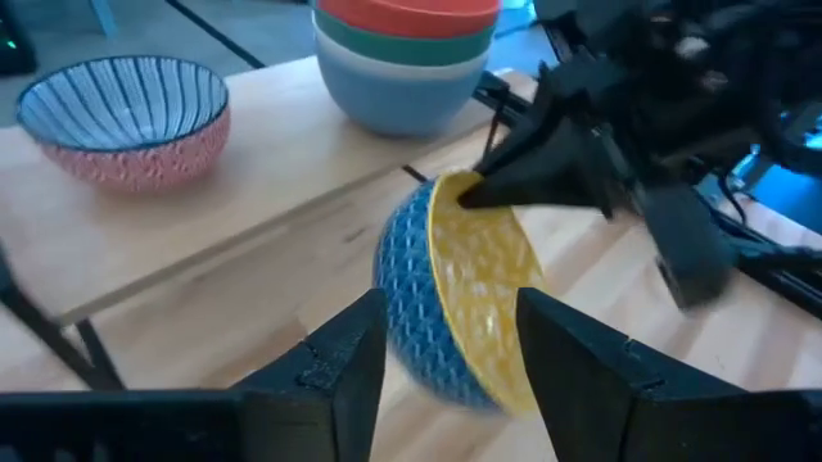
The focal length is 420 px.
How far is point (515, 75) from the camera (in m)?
0.881
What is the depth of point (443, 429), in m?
0.361
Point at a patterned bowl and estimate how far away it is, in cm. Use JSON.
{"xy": [123, 116], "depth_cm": 30.7}
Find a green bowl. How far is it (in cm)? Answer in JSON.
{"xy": [415, 51], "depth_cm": 29.7}
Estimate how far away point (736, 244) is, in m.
0.553
